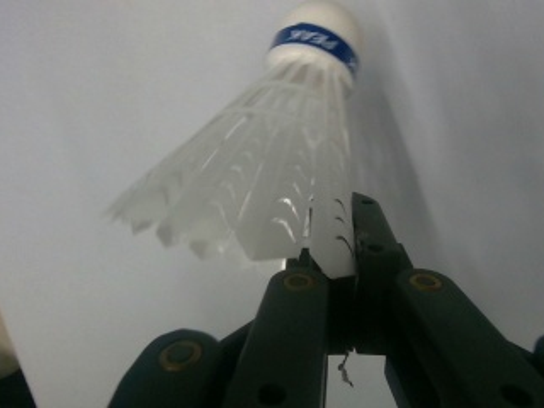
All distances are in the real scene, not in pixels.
Q: How far does the spot at pixel (532, 79) sit from the spot at pixel (422, 196)? Tell me briefly.
A: About 5.7 centimeters apart.
Q: please estimate depth for the spot at pixel (532, 79)
Tell me briefly.
A: 12.4 centimeters or so.
Q: Could you figure out which of the spot at pixel (524, 96) and the spot at pixel (398, 259) is farther away? Answer in a sentence.
A: The spot at pixel (524, 96) is more distant.
Q: Which is at less depth: the spot at pixel (422, 196) or the spot at pixel (337, 330)? Answer in a sentence.
A: The nearer one is the spot at pixel (337, 330).
Q: Estimate the camera's range to the spot at pixel (252, 111). Tell me briefly.
A: 7.5 centimeters, roughly.
Q: So how far away from us is the spot at pixel (170, 286) in this picture? Tell me briefly.
A: Maybe 16.4 centimeters.
Q: how far is the spot at pixel (398, 259) from the spot at pixel (170, 286) in real life
Tell me briefly.
A: 11.6 centimeters
